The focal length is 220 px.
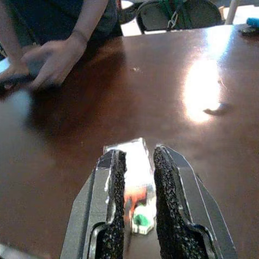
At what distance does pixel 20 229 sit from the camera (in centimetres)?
22.9

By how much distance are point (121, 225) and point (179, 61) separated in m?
0.47

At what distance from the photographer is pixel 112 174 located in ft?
0.28

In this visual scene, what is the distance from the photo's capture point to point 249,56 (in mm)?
445

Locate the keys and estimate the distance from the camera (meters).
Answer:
(136, 218), 0.212 meters

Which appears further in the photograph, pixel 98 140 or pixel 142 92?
pixel 142 92

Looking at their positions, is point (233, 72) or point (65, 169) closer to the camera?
point (65, 169)

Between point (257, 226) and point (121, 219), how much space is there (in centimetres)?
17.1

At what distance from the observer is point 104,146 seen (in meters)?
0.31

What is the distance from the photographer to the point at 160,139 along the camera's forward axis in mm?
299

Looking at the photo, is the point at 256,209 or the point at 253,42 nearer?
the point at 256,209

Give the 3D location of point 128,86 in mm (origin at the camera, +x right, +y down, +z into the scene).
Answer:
(-3, -87, 444)

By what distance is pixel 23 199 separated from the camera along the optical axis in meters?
0.26

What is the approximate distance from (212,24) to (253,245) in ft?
3.31

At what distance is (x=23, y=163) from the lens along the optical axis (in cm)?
31.5

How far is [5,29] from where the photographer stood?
0.59 metres

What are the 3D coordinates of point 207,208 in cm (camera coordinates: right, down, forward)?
(2.5, 2.5, 7.1)

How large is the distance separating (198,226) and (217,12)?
1078mm
